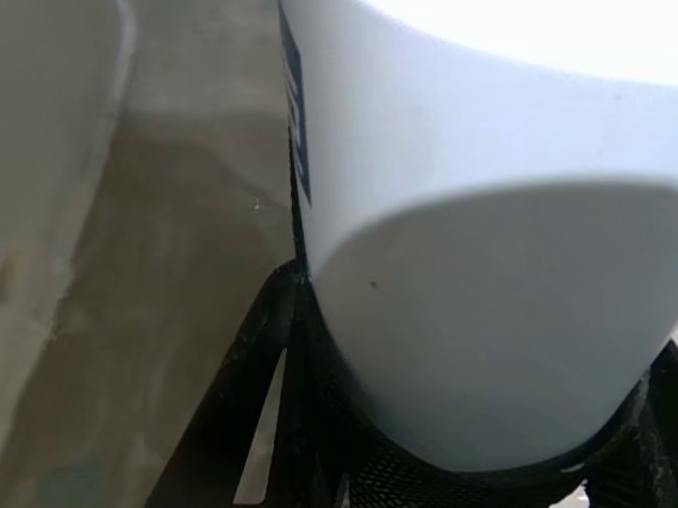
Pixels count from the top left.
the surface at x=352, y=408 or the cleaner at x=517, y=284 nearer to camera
the cleaner at x=517, y=284
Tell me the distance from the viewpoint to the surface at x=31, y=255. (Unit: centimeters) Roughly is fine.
approx. 26 centimeters
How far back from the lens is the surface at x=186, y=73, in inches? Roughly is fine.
approx. 12 inches
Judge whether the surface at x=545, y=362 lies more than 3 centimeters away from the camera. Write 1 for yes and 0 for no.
1
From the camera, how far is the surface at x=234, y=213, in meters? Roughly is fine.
approx. 0.30 meters
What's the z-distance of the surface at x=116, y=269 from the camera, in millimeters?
approx. 287 millimeters
